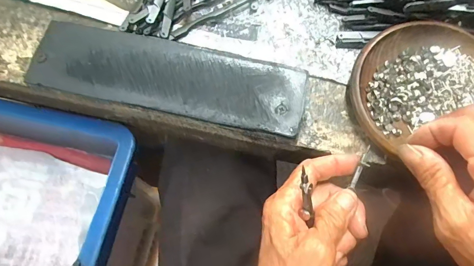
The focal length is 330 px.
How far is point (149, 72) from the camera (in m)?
0.25
